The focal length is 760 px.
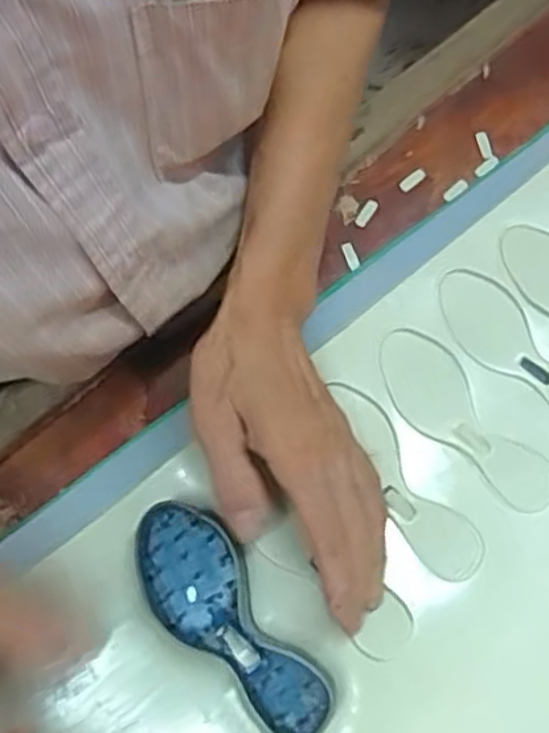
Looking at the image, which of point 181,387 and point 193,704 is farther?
point 181,387

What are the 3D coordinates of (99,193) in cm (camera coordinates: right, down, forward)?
(-7.0, -7.2, 31.4)

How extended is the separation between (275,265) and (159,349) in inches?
5.63

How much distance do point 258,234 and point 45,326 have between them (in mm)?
131

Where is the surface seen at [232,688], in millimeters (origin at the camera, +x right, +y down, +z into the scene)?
(-20, 166, 421)

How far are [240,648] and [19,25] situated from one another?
305mm

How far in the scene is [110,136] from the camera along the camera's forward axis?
316 millimetres

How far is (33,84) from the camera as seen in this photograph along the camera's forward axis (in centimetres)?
25.7

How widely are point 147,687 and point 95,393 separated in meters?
0.185

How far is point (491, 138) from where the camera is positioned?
0.553m

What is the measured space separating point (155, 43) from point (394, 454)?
10.36 inches

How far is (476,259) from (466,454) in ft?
0.413

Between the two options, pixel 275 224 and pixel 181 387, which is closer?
pixel 275 224

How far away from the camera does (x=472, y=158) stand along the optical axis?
0.551m

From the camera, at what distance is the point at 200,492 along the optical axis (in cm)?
42.9

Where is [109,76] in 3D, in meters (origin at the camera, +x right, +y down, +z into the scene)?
(-0.063, -0.112, 0.290)

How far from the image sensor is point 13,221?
290 millimetres

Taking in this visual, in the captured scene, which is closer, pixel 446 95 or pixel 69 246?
pixel 69 246

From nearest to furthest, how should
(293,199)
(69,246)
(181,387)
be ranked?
(69,246), (293,199), (181,387)

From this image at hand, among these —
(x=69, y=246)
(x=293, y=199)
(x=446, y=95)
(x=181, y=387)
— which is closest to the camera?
(x=69, y=246)

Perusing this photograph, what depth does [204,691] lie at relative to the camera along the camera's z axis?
0.421 metres

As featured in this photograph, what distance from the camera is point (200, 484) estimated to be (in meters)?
0.430

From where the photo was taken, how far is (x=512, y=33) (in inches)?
22.33
